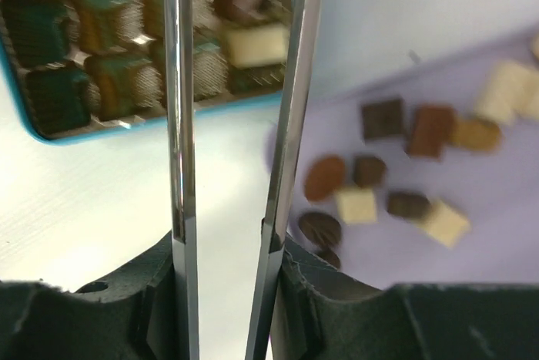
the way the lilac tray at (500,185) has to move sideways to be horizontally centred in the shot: left.
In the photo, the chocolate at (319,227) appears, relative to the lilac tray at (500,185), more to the left.
